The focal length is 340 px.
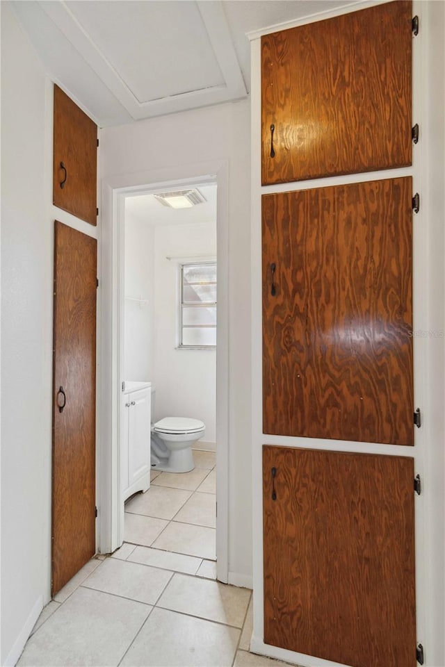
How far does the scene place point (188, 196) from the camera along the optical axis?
9.78 feet

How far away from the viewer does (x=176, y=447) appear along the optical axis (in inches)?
129

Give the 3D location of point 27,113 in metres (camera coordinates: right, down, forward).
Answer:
(-0.86, -0.97, 1.51)

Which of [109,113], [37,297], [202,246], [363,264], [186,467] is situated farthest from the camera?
[202,246]

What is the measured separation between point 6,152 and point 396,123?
1.52 meters

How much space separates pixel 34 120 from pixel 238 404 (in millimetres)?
1669

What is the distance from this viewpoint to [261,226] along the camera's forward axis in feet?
4.71

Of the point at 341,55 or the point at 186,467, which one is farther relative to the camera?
the point at 186,467

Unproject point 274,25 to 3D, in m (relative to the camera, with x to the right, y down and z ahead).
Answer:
(0.22, -1.26, 1.40)

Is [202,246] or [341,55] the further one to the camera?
[202,246]

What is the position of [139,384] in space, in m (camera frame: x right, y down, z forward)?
(-0.69, 0.43, 2.86)

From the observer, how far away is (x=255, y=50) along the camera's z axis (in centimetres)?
145

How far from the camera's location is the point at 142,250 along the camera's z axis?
12.5 ft

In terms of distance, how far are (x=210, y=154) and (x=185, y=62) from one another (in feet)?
1.34

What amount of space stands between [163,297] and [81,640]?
3.18m

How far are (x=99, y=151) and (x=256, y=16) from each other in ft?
3.78

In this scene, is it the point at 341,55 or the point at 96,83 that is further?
the point at 96,83

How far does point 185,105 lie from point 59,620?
2.64m

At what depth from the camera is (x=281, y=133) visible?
1412 millimetres

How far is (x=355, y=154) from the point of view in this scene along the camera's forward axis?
131 centimetres

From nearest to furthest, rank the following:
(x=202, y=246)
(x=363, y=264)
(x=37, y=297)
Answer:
1. (x=363, y=264)
2. (x=37, y=297)
3. (x=202, y=246)

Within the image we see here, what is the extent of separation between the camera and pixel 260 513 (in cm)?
142

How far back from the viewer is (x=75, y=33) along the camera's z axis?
144 centimetres
